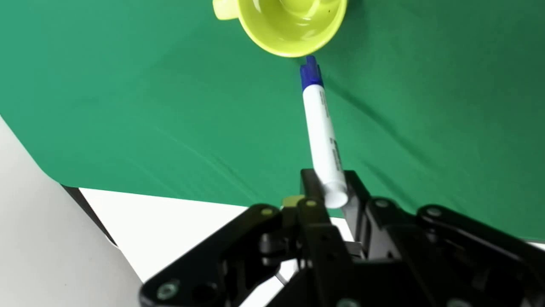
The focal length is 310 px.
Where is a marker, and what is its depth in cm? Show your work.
Pixel: (324, 150)
Edge pixels: (308, 135), (333, 129)
Size in pixels = √((333 − 308)² + (135 − 129)²) = 26 px
Actual size ≈ 1.4 cm
Depth = focal length × actual size / size in pixels = 310 × 1.4 / 26 = 16.7 cm
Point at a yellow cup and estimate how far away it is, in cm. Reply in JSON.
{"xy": [290, 26], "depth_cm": 29.4}
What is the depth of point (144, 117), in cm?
48.4
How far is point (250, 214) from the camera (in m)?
0.117
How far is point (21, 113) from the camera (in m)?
0.567
